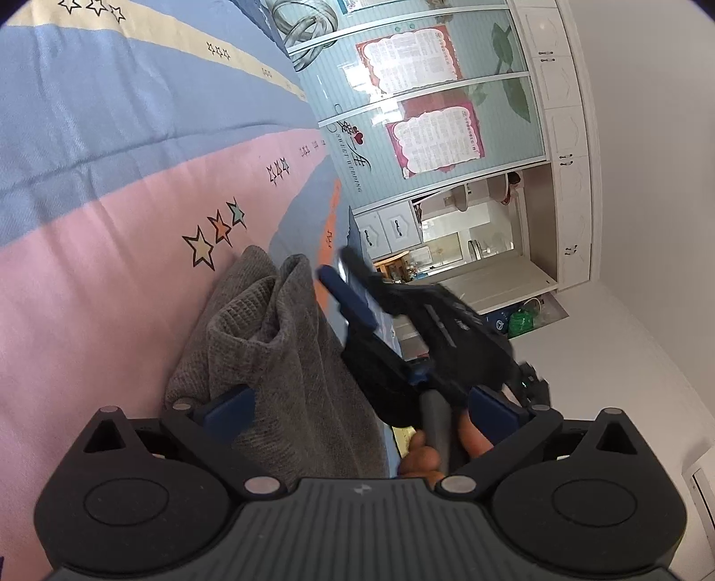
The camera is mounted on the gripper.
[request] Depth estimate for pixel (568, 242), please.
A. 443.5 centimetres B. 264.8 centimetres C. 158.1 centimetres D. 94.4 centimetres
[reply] B
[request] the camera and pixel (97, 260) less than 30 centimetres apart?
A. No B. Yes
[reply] B
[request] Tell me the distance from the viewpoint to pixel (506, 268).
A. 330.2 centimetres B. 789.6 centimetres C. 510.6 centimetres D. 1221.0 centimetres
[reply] A
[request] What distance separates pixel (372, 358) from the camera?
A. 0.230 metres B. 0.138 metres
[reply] A
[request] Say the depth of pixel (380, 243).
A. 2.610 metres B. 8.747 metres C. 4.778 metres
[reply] A
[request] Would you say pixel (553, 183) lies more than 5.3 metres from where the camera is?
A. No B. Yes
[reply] A
